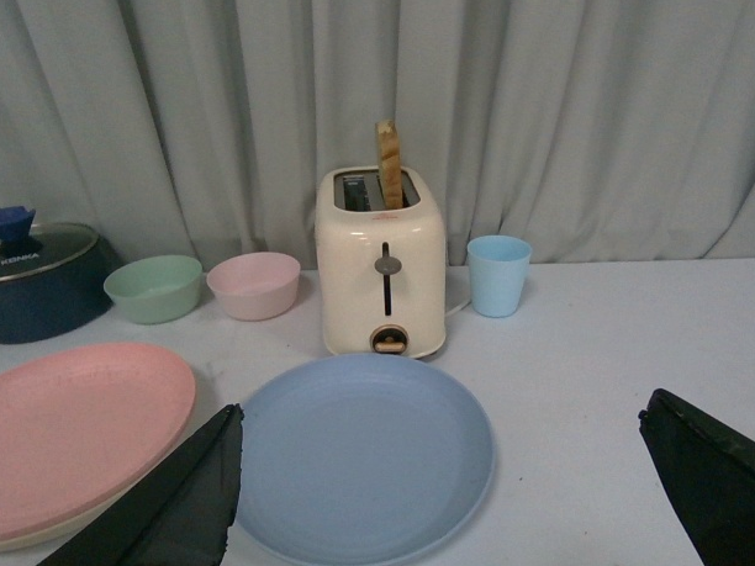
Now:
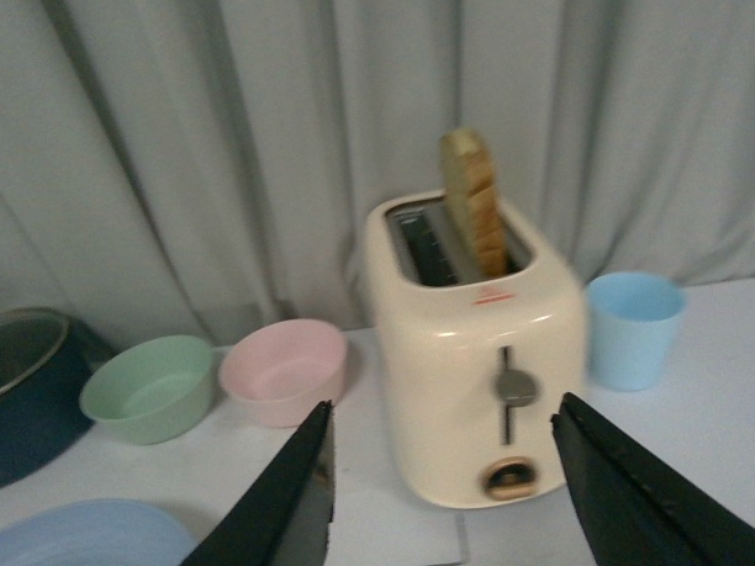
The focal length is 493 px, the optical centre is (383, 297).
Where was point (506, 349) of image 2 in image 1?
[385, 244]
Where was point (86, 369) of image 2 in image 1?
[108, 270]
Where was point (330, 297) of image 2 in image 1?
[293, 239]
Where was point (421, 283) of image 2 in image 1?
[345, 209]
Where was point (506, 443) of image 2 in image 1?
[387, 313]
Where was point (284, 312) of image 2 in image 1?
[259, 249]
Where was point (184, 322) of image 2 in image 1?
[183, 249]
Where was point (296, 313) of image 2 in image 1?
[268, 250]
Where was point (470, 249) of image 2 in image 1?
[384, 198]
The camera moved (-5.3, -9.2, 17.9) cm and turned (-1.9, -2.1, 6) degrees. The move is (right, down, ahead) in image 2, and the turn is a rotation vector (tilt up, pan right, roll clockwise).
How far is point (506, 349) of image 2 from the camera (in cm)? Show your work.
Match in image 1: (385, 244)
Lens distortion: small
Corrected for the turn = (385, 244) rotated by (1.9, 2.1, -6) degrees = (397, 227)
Shift in y = 227 − 349 = -122 px
Pixels from centre = 227 − 297 = -70 px
Depth = (focal length × move down − pixels from centre × move ahead) / shift = (493 × (-9.2) − (-70) × 17.9) / (-122) = (-4535.6 − (-1253)) / (-122) = -3282.6 / (-122) = 26.9 cm
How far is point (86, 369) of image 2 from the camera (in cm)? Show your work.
Match in image 1: (108, 270)
Lens distortion: small
Corrected for the turn = (108, 270) rotated by (1.9, 2.1, -6) degrees = (129, 282)
Shift in y = 282 − 369 = -87 px
Pixels from centre = 282 − 297 = -15 px
Depth = (focal length × move down − pixels from centre × move ahead) / shift = (493 × (-9.2) − (-15) × 17.9) / (-87) = (-4535.6 − (-268.5)) / (-87) = -4267.1 / (-87) = 49.0 cm
